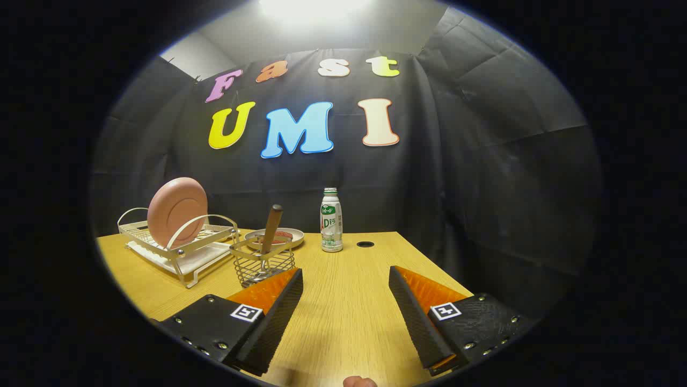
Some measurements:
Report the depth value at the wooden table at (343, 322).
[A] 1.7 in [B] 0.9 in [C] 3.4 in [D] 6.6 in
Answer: D
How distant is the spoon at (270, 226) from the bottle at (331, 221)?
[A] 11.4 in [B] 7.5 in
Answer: A
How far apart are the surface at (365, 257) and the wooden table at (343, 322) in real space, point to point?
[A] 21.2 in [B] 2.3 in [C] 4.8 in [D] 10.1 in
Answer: D
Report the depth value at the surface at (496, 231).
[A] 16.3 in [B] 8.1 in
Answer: A
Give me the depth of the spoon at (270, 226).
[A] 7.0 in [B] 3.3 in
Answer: A
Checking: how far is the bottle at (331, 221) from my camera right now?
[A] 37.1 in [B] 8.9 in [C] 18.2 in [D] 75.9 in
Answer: C
